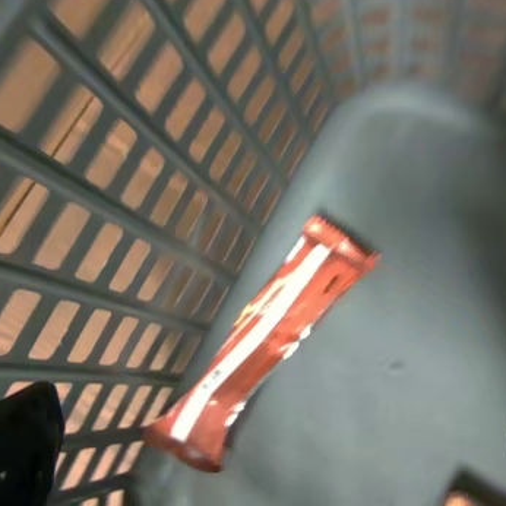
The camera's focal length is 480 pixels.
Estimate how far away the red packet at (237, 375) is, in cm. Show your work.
Real span ≈ 17.2 cm
Endpoints: (177, 456), (345, 233)
Span in pixels = sqrt((345 - 177)^2 + (456 - 233)^2) = 279 px
Depth = focal length * real span / span in pixels = 480 * 17.2 / 279 = 29.6 cm
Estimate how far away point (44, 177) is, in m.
0.158
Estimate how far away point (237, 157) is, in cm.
25.2
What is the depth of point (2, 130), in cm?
13.9
